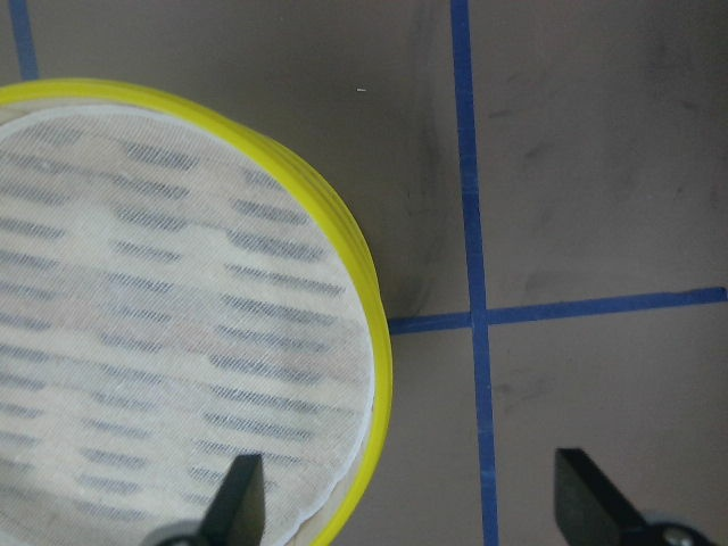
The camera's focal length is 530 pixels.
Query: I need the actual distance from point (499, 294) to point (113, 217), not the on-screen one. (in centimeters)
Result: 21.5 cm
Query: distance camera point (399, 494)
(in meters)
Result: Estimated at 0.340 m.
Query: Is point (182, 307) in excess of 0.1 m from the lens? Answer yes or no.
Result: yes
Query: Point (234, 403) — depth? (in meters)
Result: The camera is 0.236 m from point (234, 403).
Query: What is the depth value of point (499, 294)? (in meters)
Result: Maybe 0.320 m.
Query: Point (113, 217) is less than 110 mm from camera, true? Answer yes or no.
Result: no
